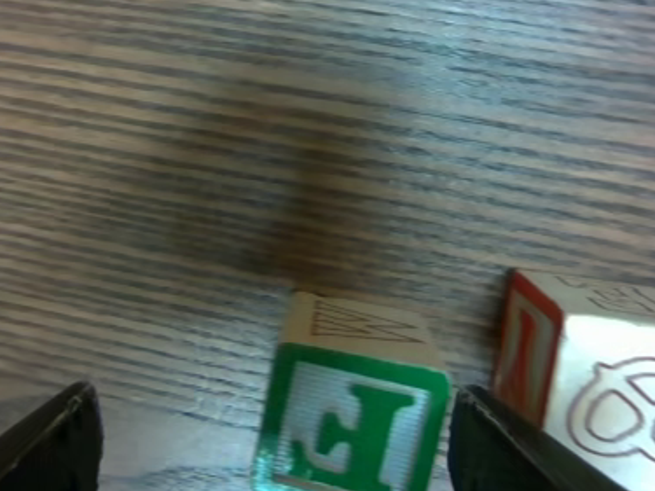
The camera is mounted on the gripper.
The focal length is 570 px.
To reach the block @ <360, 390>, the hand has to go right.
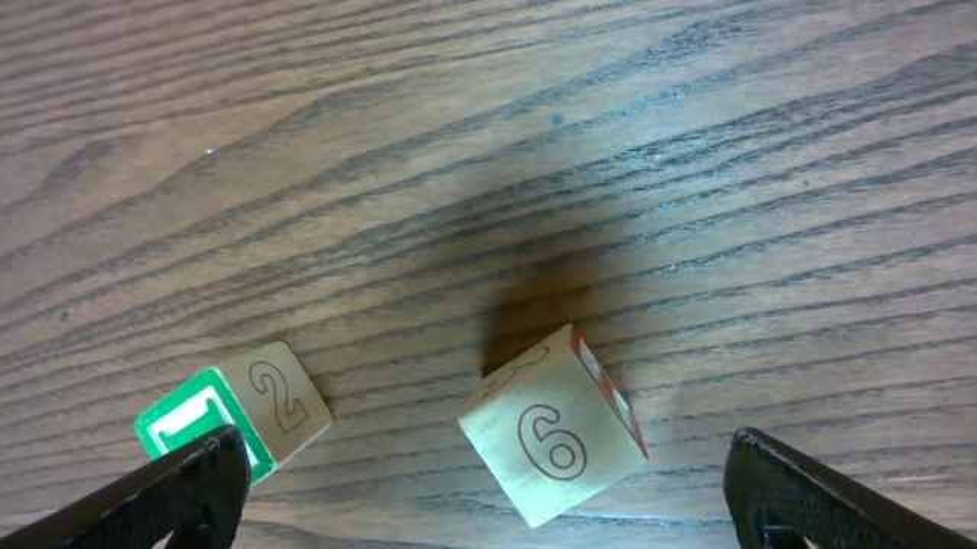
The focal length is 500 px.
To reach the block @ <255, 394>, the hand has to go left.
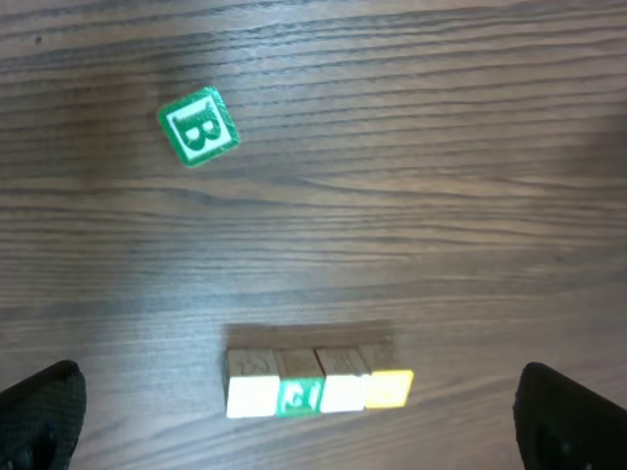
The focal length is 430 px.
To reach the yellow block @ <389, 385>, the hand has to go right.
